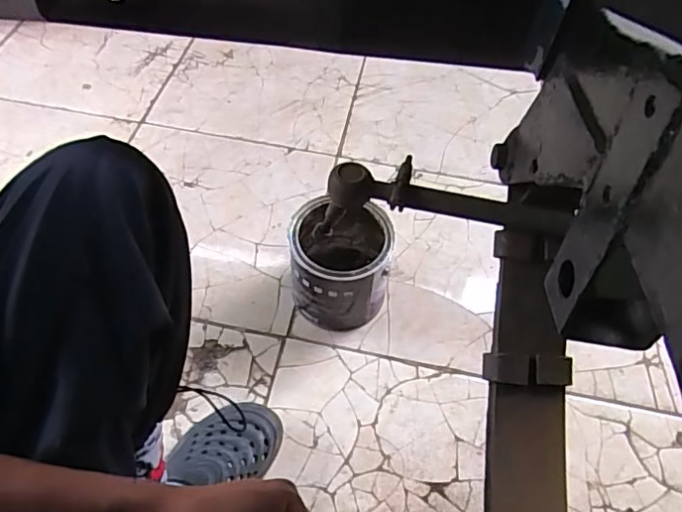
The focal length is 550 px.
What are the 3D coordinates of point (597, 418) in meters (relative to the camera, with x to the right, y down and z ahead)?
(0.366, 0.232, 0.795)

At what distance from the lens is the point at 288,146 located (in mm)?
1092

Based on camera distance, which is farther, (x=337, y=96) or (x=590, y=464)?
(x=337, y=96)

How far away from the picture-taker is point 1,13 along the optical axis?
1.214m

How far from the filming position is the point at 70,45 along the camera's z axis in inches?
46.92

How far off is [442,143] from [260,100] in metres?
0.392

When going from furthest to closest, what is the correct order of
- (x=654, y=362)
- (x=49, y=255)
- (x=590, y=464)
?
(x=654, y=362) → (x=590, y=464) → (x=49, y=255)

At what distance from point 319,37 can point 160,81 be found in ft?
2.744

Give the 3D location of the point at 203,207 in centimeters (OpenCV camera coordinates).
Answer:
(-24.6, -8.6, 99.0)

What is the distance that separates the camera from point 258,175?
3.425 ft

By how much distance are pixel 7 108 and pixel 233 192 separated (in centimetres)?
49.8

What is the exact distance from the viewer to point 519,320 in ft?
1.625

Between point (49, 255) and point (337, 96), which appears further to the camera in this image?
point (337, 96)

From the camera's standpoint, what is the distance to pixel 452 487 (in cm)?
73.4

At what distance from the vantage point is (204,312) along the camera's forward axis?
0.871 m

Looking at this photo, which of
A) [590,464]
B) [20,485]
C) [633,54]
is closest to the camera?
[633,54]

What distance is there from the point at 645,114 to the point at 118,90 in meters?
1.095

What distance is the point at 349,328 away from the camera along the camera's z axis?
866mm

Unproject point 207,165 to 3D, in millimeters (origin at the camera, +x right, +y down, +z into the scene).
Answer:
(-250, -170, 1038)

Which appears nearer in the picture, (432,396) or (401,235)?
(432,396)

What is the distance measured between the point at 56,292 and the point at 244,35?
0.810ft

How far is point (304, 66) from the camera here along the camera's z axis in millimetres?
1209

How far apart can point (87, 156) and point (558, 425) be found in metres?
0.435
